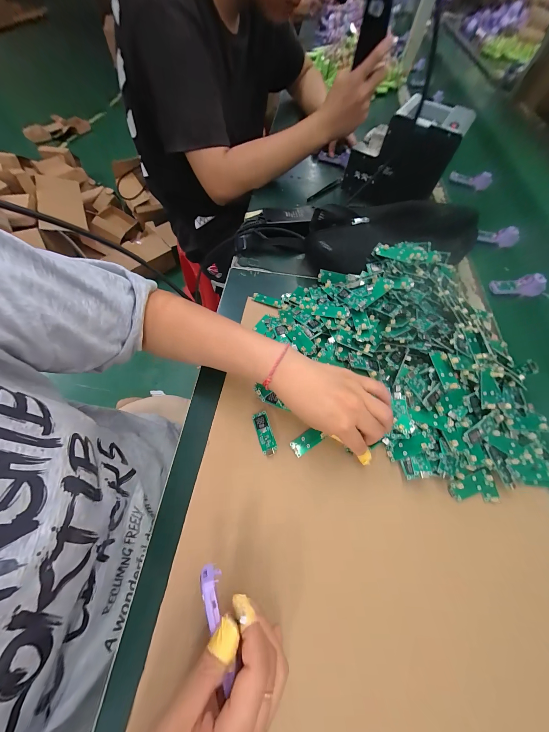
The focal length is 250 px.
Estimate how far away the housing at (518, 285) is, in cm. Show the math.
Edge pixels: (489, 291), (547, 280)
True span ≈ 10.3 cm
Span in the image = sqrt((547 - 489)^2 + (291 - 280)^2) = 59 px
Distance from the camera = focal length * true span / span in the image = 250 * 10.3 / 59 = 43.6 cm
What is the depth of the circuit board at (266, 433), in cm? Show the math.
Edge pixels: (257, 412), (272, 454)
True span ≈ 5.3 cm
Span in the image = sqrt((272 - 257)^2 + (454 - 412)^2) = 45 px
Distance from the camera = focal length * true span / span in the image = 250 * 5.3 / 45 = 29.4 cm
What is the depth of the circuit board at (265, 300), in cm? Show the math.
Edge pixels: (252, 297), (281, 304)
True span ≈ 4.7 cm
Span in the image = sqrt((281 - 252)^2 + (304 - 297)^2) = 30 px
Distance from the camera = focal length * true span / span in the image = 250 * 4.7 / 30 = 39.2 cm
